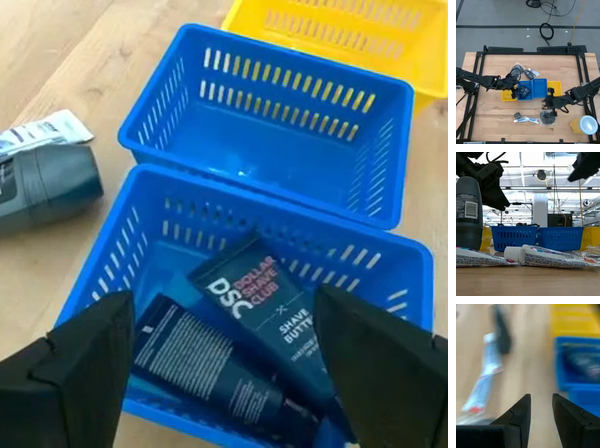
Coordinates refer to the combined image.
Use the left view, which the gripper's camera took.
Need the vertical delta between the gripper's pointing axis and the small tube @ column 14, row 141 in gripper coordinates. I need it in centimeters.
1.9 centimeters up.
Work out how far the gripper fingertips are from the dark bottle @ column 8, row 197. I need it in centimeters.
15.5 centimeters.
The gripper needs to line up with the small tube @ column 14, row 141; what side-to-side move does that take? I need it in centimeters.
12.3 centimeters to the left.
Determine the axial distance between the fingertips and the small tube @ column 14, row 141. I need it in centimeters.
17.1 centimeters.
